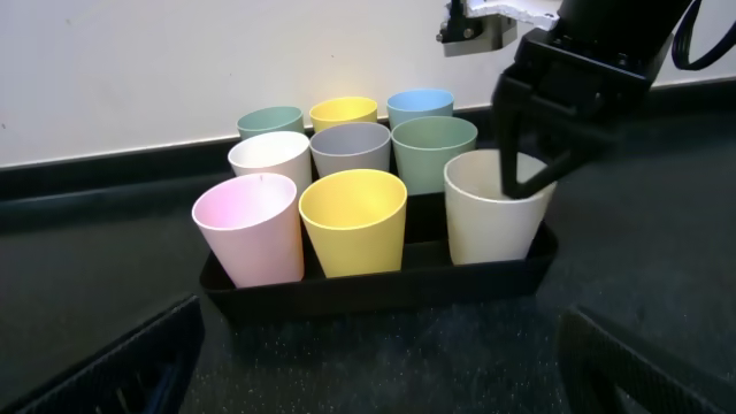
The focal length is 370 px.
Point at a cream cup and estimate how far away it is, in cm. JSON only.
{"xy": [489, 230], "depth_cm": 25.6}
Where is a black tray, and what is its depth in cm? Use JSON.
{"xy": [380, 296], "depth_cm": 28.0}
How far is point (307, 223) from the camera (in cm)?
25.4
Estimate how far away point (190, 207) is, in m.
0.449
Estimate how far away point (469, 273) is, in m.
0.270
